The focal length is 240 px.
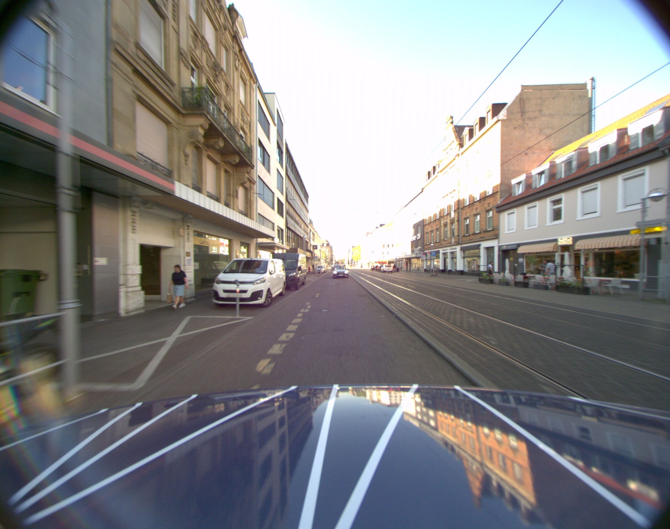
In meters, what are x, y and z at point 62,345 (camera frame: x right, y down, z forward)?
(-3.04, 0.87, 2.61)

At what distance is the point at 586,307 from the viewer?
29.4 feet

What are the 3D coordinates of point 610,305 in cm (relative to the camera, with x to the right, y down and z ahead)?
(1102, 155, 946)

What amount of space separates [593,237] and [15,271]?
1062 inches

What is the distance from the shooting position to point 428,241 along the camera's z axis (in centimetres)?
4407

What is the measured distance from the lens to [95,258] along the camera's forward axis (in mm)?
6160

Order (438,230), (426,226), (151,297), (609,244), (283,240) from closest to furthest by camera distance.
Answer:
(151,297) < (609,244) < (283,240) < (438,230) < (426,226)

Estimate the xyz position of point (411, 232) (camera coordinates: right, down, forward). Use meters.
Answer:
(16.93, -7.79, 53.11)

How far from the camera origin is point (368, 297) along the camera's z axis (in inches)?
465

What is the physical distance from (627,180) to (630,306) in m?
9.28

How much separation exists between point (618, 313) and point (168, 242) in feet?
53.8

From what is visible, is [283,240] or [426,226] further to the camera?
[426,226]

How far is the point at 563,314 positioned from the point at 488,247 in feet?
70.0

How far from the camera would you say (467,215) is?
3001 centimetres

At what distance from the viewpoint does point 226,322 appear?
22.9ft

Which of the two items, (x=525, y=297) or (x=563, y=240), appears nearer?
(x=525, y=297)

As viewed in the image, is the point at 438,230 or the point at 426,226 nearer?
the point at 438,230

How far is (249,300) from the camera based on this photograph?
26.2ft

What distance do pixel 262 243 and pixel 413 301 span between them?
14.6 m

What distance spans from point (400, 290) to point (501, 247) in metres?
16.7

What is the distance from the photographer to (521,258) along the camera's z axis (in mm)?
21250

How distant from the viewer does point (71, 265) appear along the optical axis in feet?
19.8

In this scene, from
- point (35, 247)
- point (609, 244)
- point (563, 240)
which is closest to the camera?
point (35, 247)
